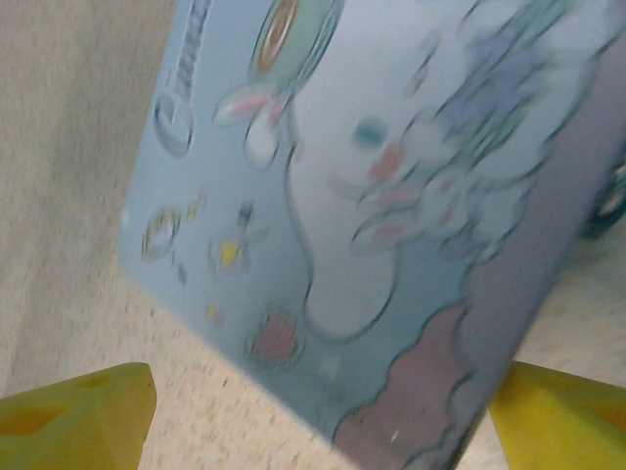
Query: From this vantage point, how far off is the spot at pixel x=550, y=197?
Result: About 6.6 cm from the camera.
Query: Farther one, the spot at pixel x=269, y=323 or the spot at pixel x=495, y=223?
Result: The spot at pixel x=269, y=323 is further away.
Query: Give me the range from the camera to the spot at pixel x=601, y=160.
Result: 6.2 cm from the camera.
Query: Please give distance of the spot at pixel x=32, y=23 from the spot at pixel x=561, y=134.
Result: They're about 44.9 cm apart.
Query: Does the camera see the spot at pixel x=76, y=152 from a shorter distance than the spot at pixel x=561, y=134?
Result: no
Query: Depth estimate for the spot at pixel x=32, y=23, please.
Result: The spot at pixel x=32, y=23 sits about 34.7 cm away.
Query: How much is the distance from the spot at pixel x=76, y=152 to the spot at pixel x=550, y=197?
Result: About 33.5 cm apart.
